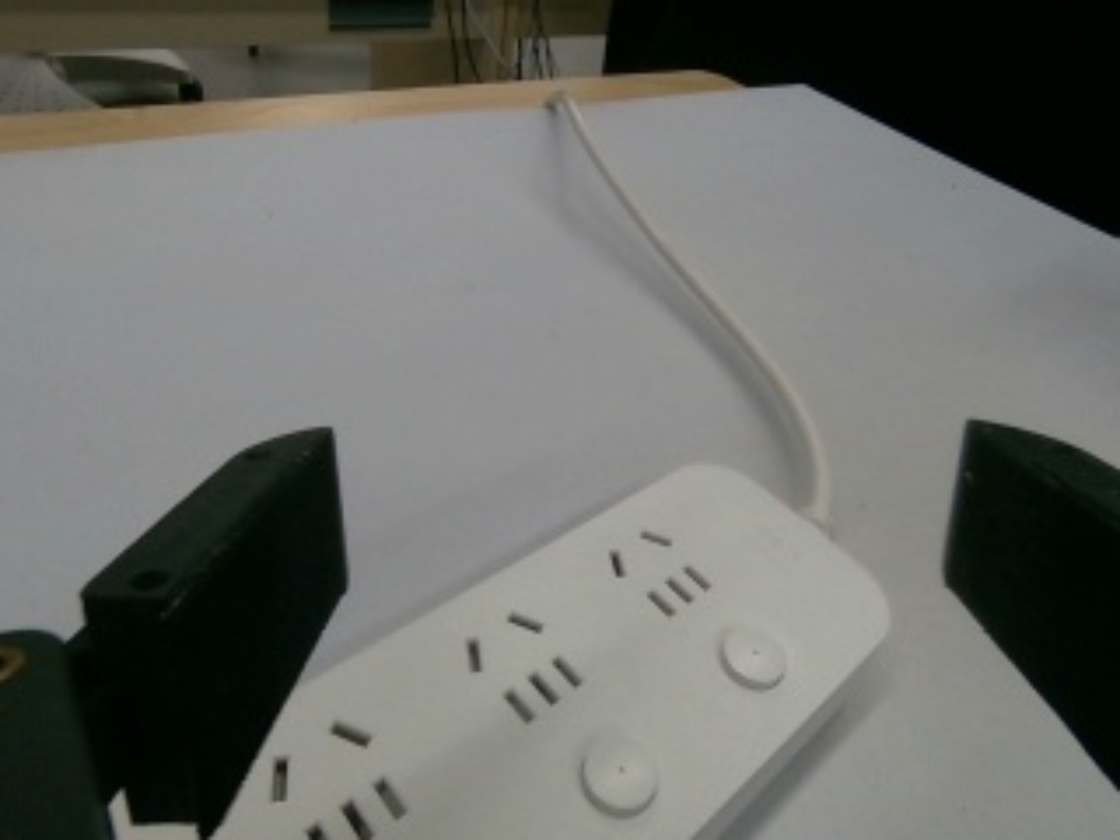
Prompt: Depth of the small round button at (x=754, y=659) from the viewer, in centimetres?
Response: 16.4cm

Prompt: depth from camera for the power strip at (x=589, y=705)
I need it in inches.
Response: 6.0in

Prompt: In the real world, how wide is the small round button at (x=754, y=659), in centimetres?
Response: 1.4cm

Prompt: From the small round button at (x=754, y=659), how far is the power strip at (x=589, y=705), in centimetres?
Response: 3.8cm

